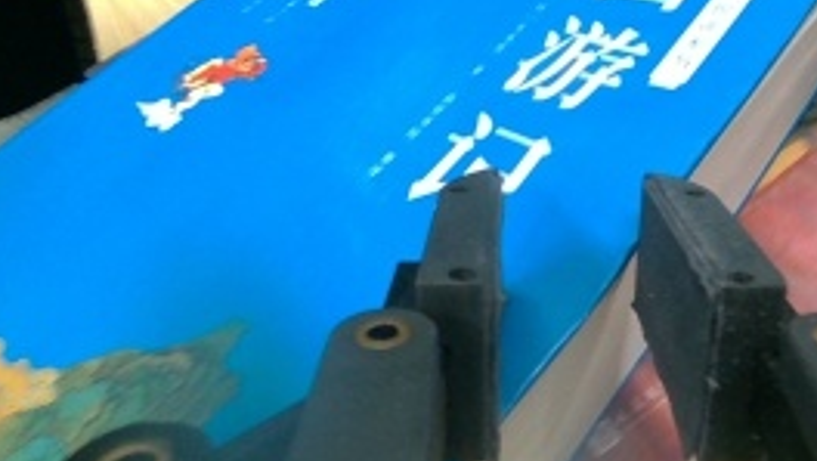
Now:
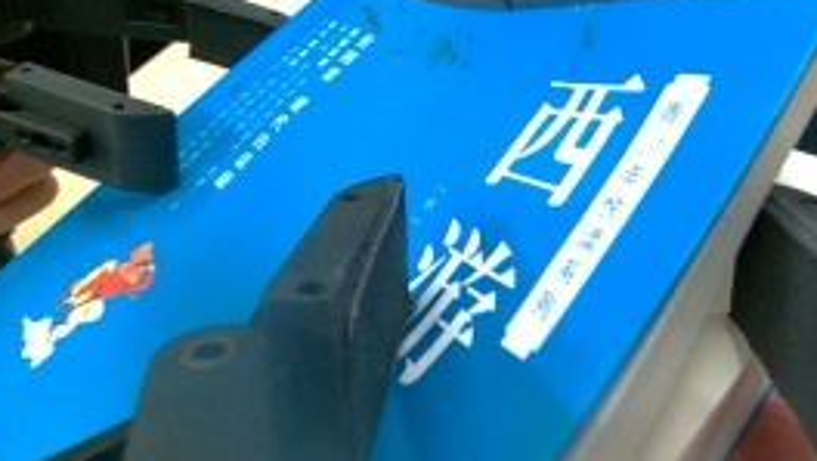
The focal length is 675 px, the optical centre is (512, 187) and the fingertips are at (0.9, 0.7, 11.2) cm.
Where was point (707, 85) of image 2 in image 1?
out of view
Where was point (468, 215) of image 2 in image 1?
[585, 13]
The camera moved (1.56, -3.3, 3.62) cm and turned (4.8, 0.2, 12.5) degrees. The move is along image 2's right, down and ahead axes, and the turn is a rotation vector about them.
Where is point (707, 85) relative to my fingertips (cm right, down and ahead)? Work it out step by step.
In image 1: out of view, so can't triangulate
Depth ≈ 9.2 cm
Right of the camera = (x − centre x) × depth ÷ focal length = (707 − 512) × 9.2 ÷ 675 = 2.7 cm
Down from the camera = (y − centre y) × depth ÷ focal length = (85 − 187) × 9.2 ÷ 675 = -1.4 cm
From the fingertips = (right, down, depth) − fingertips = (2.7, -1.4, 9.2) − (0.9, 0.7, 11.2) = (1.8, -2.1, -2.0) cm
Between the fingers? no
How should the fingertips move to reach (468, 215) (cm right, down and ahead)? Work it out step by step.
In image 1: (585, 13)
Lens distortion: small
With the camera's turn undone = (585, 13) rotated by (-4.8, -0.2, -12.5) degrees = (549, 61)
Parallax in y = 61 − 215 = -154 px
Pixels from centre = 61 − 187 = -126 px
Depth = (focal length × move down − pixels from centre × move ahead) ÷ parallax = (675 × (-3.3) − (-126) × 3.62) ÷ (-154) = (-2227.5 − (-456.12)) ÷ (-154) = -1771.38 ÷ (-154) = 11.5 cm
Right of the camera = (x − centre x) × depth ÷ focal length = (468 − 512) × 11.5 ÷ 675 = -0.7 cm
Down from the camera = (y − centre y) × depth ÷ focal length = (215 − 187) × 11.5 ÷ 675 = 0.5 cm
From the fingertips = (right, down, depth) − fingertips = (-0.7, 0.5, 11.5) − (0.9, 0.7, 11.2) = (-1.6, -0.2, 0.3) cm
Between the fingers? yes
